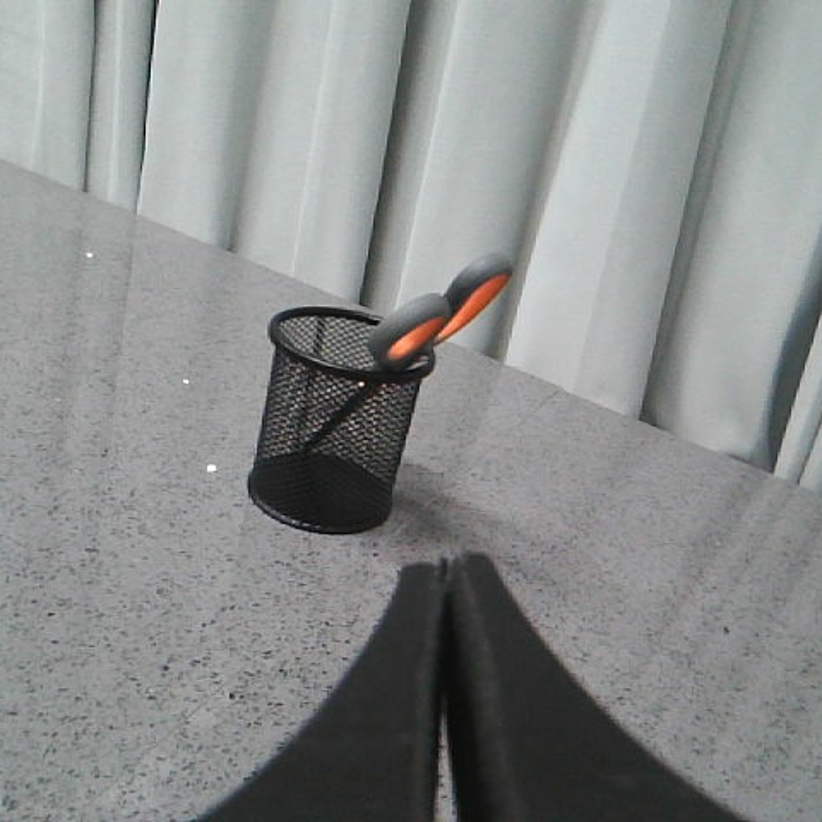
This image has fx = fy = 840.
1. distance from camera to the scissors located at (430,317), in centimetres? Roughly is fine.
About 37 cm.
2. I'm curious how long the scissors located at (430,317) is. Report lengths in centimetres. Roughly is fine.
About 8 cm.
